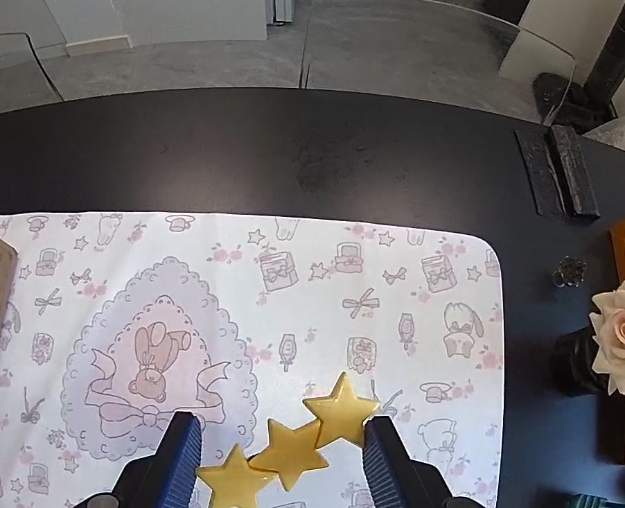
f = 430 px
For this photo, is the surface at (507,50) or the surface at (81,365) closer to the camera? Answer: the surface at (81,365)
Which object, the surface at (513,19) or the surface at (487,5), has more distance to the camera? Answer: the surface at (487,5)
What's the distance between the surface at (236,54) and the surface at (464,166)? Answer: roughly 4.4 feet
